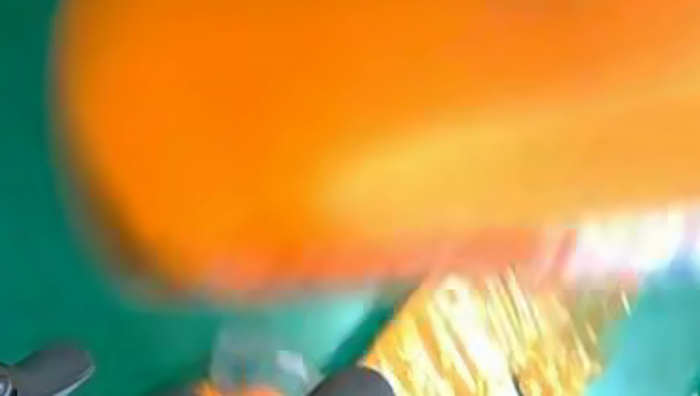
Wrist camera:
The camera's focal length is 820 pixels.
<question>What's the distance to the spot at [37, 172] from the camera position? Use mm.</question>
<answer>254 mm</answer>
<question>Tell me the distance between the camera and the spot at [50, 80]. Use mm.</question>
<answer>249 mm</answer>
<question>Can you measure the spot at [50, 80] to the spot at [297, 309]? Use mm.</question>
<answer>168 mm</answer>
<question>From this vantage point, how far off is the spot at [674, 311]? Use mm.</question>
<answer>689 mm</answer>
<question>Depth check: which is nearer the camera, the spot at [607, 395] or the spot at [297, 309]?</question>
<answer>The spot at [297, 309]</answer>
<question>which is nearer, the spot at [375, 316] or the spot at [174, 358]</question>
<answer>The spot at [174, 358]</answer>
